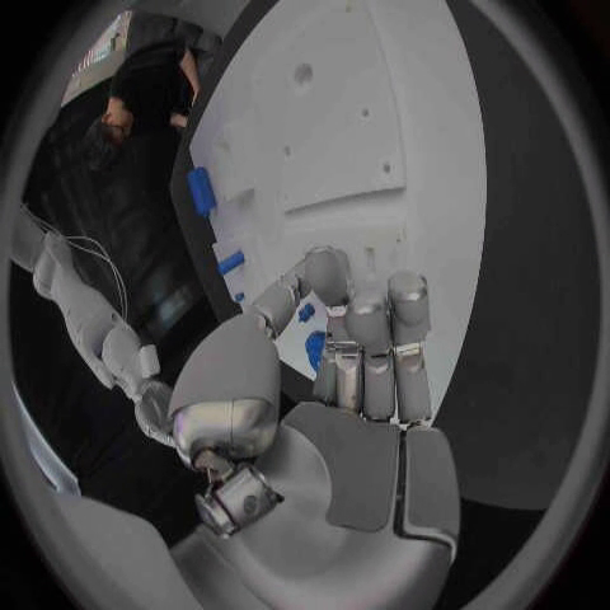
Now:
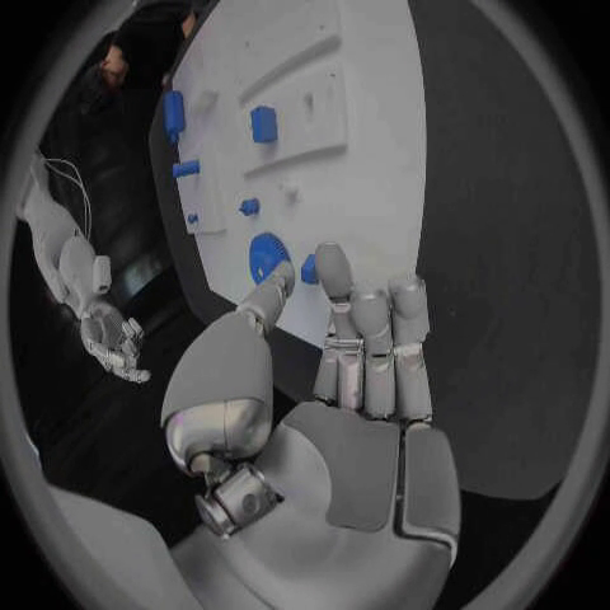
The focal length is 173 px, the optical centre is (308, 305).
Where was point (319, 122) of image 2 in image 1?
[381, 276]
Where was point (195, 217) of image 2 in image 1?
[242, 296]
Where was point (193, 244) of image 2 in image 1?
[236, 304]
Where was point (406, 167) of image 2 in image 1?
[451, 322]
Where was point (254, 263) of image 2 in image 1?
[314, 358]
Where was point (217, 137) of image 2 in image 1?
[260, 233]
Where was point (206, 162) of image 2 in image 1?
[251, 256]
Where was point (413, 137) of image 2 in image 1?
[462, 302]
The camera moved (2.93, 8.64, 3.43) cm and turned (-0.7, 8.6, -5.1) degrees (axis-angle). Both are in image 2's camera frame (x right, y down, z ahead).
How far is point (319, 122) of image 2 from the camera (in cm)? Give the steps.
Same point in image 1: (381, 276)
Lens distortion: small
Without the rotation = (381, 276) rotated by (0.7, -8.6, 5.1) degrees = (354, 281)
Disparity in y = 281 − 122 = 159 px
Pixels from centre = 281 − 305 = -24 px
Depth = (focal length × move down − pixels from centre × move ahead) / disparity = (173 × 8.64 − (-24) × 3.43) / 159 = (1494.72 − (-82.32)) / 159 = 1577.04 / 159 = 9.9 cm
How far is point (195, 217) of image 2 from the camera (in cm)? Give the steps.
Same point in image 1: (242, 296)
Lens distortion: too large to triangulate
Estimated depth ≈ 23.1 cm
